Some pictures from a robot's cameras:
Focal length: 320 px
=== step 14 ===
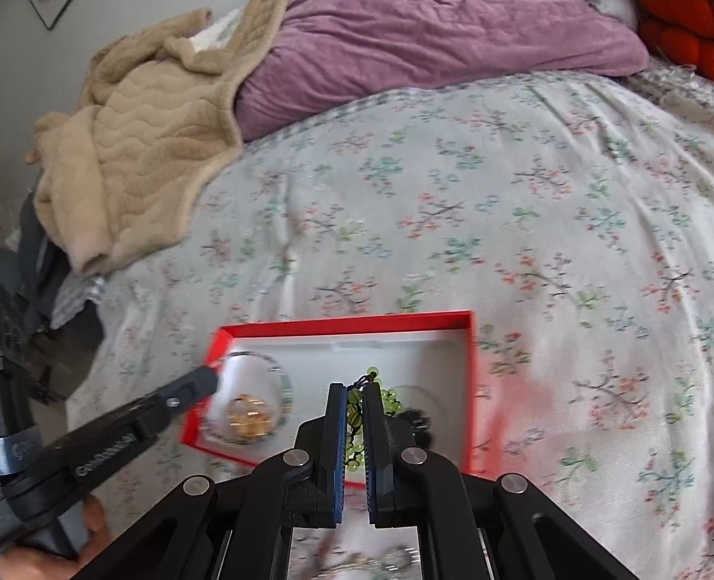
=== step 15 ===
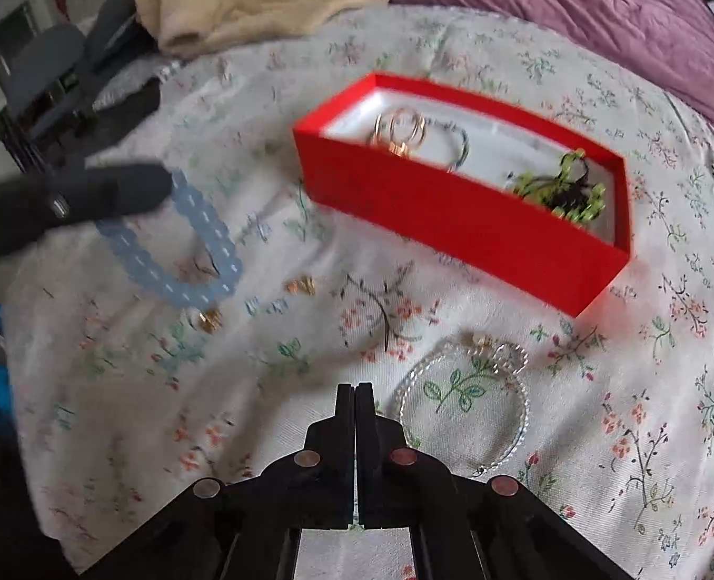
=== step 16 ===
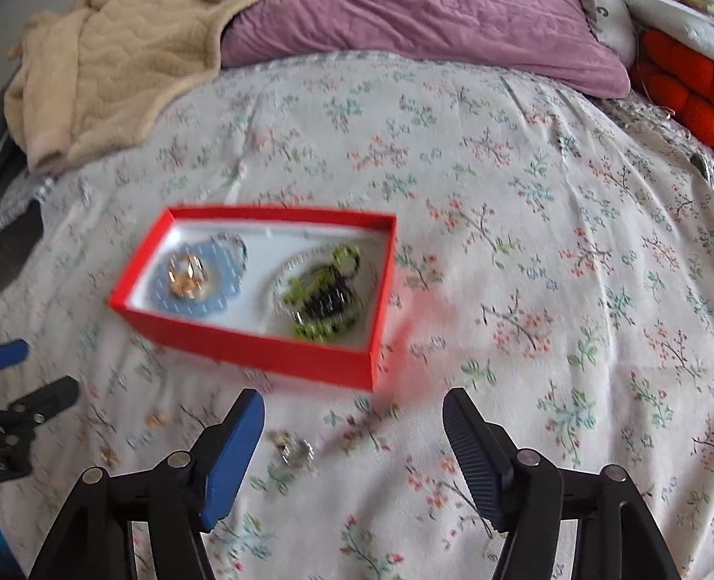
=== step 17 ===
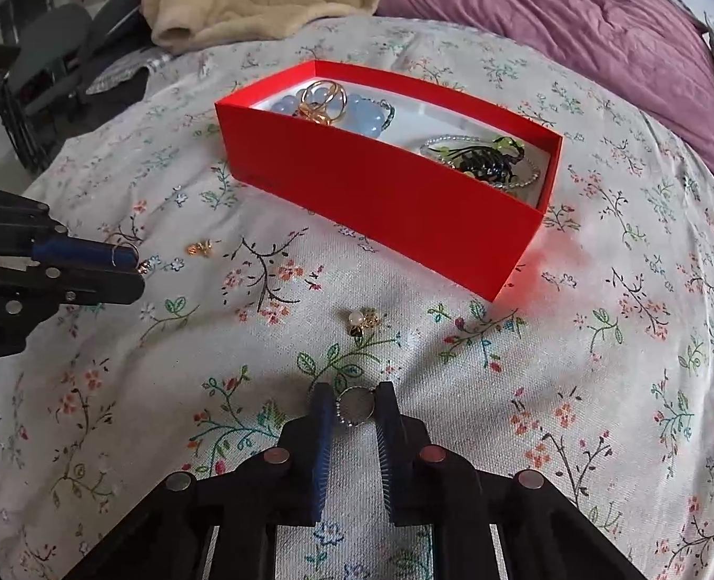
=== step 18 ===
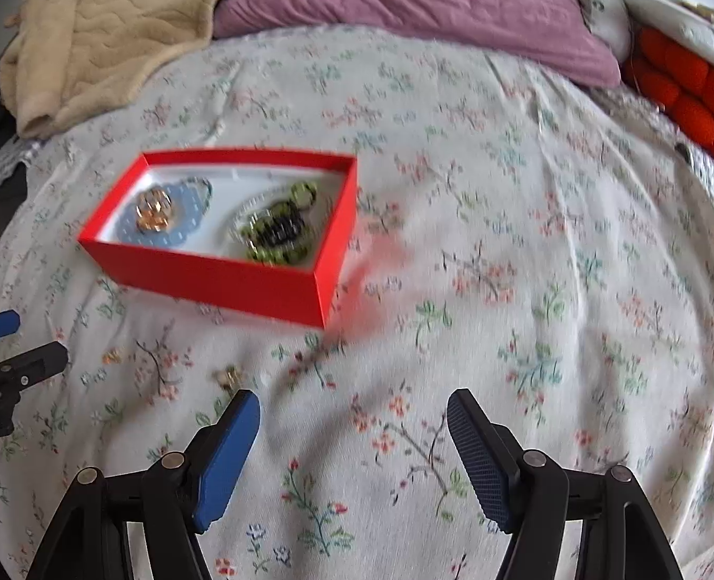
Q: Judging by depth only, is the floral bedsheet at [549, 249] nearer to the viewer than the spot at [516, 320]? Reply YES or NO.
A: NO
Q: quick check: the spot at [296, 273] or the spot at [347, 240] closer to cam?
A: spot at [296, 273]
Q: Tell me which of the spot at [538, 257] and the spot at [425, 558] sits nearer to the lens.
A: spot at [425, 558]
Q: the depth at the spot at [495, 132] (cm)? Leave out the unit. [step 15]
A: 17.5
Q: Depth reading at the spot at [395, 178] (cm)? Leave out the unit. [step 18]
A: 24.7
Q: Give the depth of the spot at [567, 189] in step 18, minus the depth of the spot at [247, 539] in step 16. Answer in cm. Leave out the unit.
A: 10.5
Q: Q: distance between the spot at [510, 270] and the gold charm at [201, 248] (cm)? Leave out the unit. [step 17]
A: 15.2
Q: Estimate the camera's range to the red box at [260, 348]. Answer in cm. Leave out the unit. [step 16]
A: 16.1
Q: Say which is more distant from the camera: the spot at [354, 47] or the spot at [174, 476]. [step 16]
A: spot at [354, 47]
